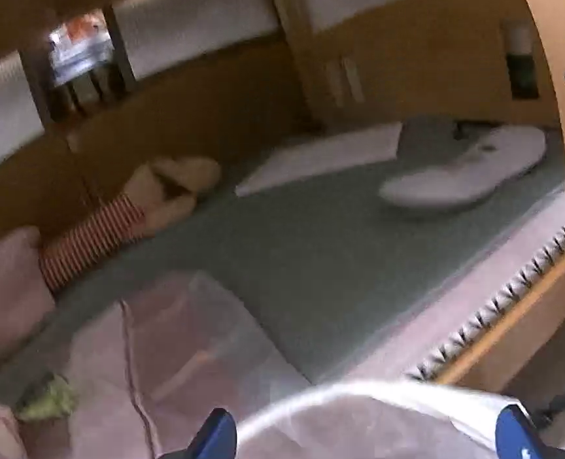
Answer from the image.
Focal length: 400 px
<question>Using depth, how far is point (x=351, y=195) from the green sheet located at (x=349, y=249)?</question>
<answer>25.7 cm</answer>
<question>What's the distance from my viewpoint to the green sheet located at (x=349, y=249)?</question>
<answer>66.2 cm</answer>
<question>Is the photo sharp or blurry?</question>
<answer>The photo is somewhat blurry.</answer>
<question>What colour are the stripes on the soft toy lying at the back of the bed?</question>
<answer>The stripes are red and white.</answer>
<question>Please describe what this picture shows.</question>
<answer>It shows a bed with a greenish-grey sheet against wooden panels, with a striped soft toy, a pale flat item, a whitish elongated object and pinkish bedding on it, and part of the gripper at the bottom edge.</answer>
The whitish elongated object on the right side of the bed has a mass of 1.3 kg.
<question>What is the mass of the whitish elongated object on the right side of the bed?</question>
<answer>1.3 kg</answer>
